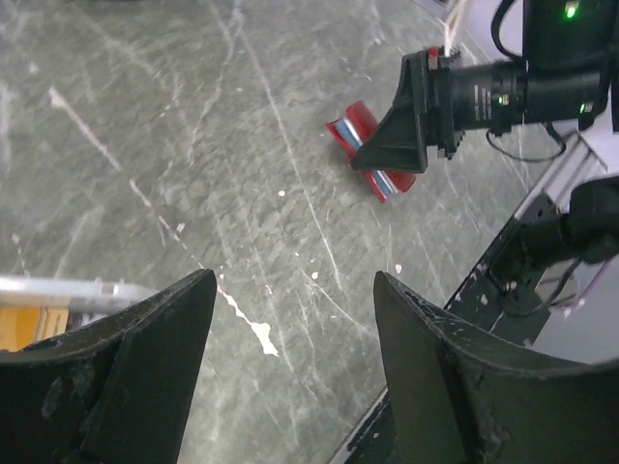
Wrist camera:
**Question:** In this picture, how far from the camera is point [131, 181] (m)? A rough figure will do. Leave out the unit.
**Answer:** 0.35

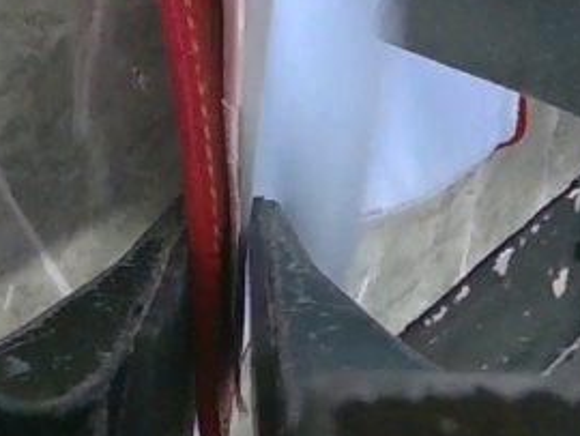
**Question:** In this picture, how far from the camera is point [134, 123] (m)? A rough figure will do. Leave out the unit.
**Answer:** 0.16

